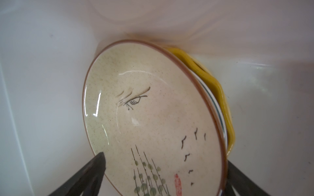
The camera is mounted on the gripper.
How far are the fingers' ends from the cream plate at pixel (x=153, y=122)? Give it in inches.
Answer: Something like 1.5 inches.
